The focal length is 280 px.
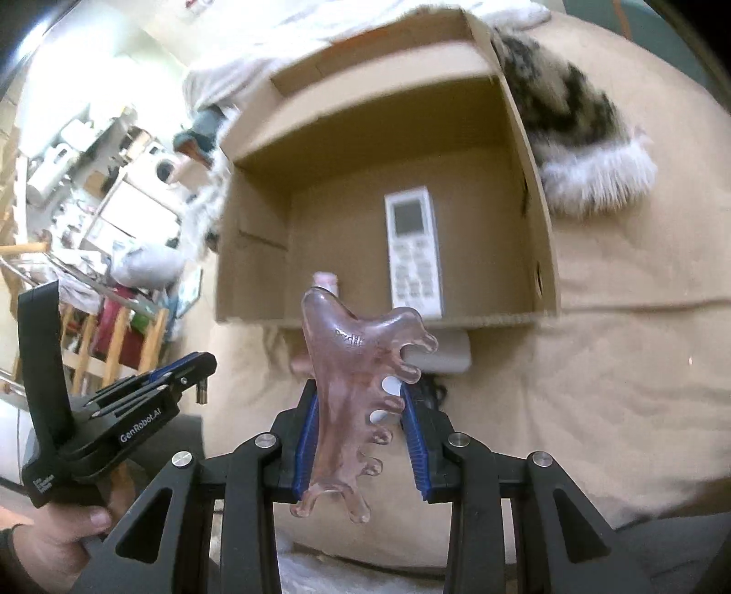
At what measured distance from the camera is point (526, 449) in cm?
17.3

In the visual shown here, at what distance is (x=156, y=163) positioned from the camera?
202.0cm

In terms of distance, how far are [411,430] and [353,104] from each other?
0.811 ft

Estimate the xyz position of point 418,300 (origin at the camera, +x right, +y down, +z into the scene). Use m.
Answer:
(0.049, -0.014, 0.249)

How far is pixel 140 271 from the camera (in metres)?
1.463

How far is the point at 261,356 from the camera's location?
33.3cm

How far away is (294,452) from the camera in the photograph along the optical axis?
75 millimetres

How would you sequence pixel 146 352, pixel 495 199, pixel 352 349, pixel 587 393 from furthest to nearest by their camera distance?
pixel 146 352 > pixel 495 199 > pixel 587 393 > pixel 352 349

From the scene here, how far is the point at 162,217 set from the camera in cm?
216.6

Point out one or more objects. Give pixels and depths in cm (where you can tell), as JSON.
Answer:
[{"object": "white remote", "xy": [413, 251], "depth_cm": 25.2}, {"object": "box", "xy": [534, 196]}, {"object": "pinkish-brown massage comb", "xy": [352, 388], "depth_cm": 11.4}]

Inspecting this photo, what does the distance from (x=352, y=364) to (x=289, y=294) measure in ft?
0.830

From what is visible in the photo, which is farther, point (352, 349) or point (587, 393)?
point (587, 393)

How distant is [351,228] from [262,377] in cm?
20.5

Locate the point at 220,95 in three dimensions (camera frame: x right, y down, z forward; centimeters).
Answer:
(-34.0, -52.4, 44.8)

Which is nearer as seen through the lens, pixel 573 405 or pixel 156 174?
pixel 573 405

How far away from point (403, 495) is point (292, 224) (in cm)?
33.7

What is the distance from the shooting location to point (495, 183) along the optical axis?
0.235 meters

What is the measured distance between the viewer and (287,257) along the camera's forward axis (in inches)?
13.77
